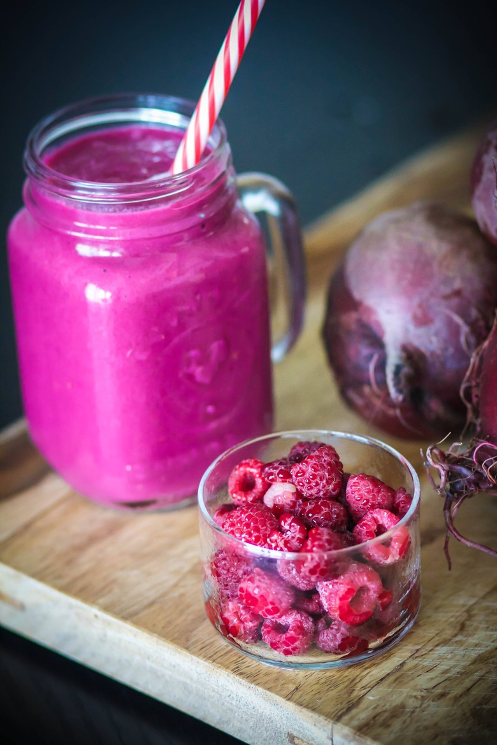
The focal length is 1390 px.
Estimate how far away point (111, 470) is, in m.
0.47
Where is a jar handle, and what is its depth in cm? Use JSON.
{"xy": [278, 256], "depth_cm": 52.9}
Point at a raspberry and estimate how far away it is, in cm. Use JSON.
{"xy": [313, 560], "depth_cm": 38.6}
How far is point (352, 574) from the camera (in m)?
0.39
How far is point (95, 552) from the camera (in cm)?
47.1
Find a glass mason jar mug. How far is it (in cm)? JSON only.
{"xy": [145, 298], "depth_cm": 43.4}
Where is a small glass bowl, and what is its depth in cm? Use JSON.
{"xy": [341, 573], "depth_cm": 38.9}
